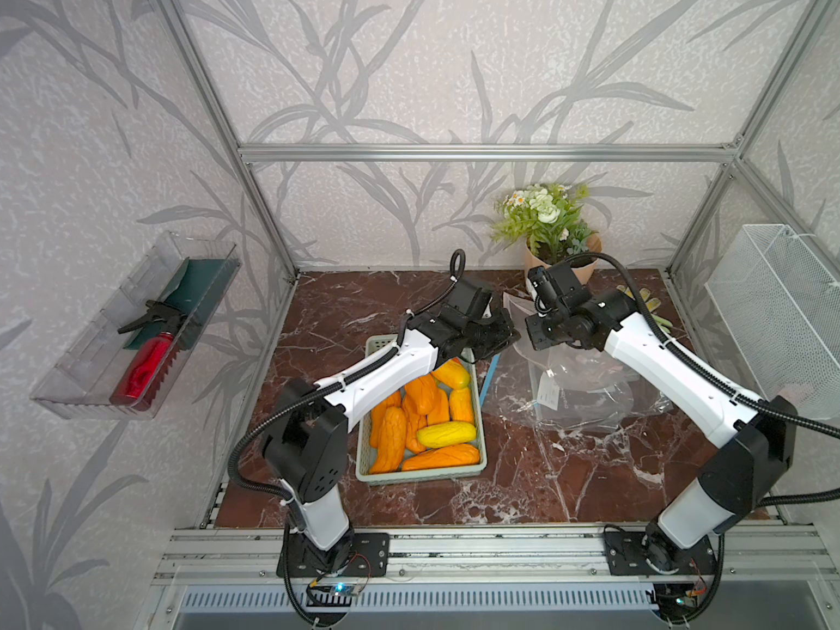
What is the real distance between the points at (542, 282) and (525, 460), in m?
0.441
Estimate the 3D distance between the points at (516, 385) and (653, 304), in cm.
48.2
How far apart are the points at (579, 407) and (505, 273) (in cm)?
46.3
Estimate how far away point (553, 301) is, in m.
0.630
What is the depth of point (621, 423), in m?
0.912
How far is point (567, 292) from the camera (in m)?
0.611
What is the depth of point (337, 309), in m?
1.137
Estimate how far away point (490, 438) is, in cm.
89.8
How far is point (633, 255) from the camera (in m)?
1.245
